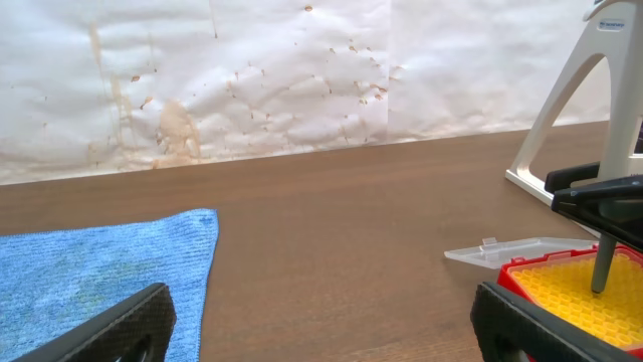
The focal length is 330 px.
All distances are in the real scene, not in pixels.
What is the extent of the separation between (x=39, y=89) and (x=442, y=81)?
2.263 feet

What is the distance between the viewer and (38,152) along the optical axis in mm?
548

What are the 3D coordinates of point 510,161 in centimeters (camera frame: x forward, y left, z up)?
(56.0, -34.0, 3.6)

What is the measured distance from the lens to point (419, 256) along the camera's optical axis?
36.1 cm

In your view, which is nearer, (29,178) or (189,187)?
(189,187)

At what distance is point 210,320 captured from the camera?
0.297 m

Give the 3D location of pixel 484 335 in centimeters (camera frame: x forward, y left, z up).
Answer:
(8.5, -4.5, -4.0)

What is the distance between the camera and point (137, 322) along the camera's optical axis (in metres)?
0.083

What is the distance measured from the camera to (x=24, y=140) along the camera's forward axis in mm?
537

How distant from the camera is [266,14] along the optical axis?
0.524m

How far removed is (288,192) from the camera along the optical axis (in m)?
0.498

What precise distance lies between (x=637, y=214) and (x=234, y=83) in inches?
20.71

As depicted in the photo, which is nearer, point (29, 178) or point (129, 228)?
point (129, 228)

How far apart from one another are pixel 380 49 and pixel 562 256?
43.6 centimetres

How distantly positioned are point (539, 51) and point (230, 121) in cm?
60.7

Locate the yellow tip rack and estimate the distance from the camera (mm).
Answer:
[583, 298], 239 mm

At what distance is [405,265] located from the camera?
351mm

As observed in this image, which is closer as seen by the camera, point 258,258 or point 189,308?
point 189,308
